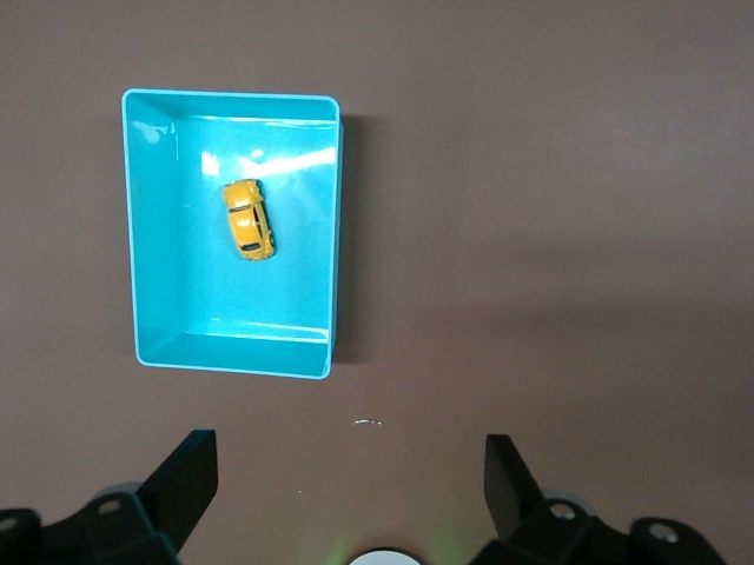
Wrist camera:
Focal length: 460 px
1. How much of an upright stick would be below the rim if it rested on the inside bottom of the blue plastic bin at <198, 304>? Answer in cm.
10
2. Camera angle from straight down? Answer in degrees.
13
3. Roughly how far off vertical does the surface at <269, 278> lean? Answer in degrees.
89
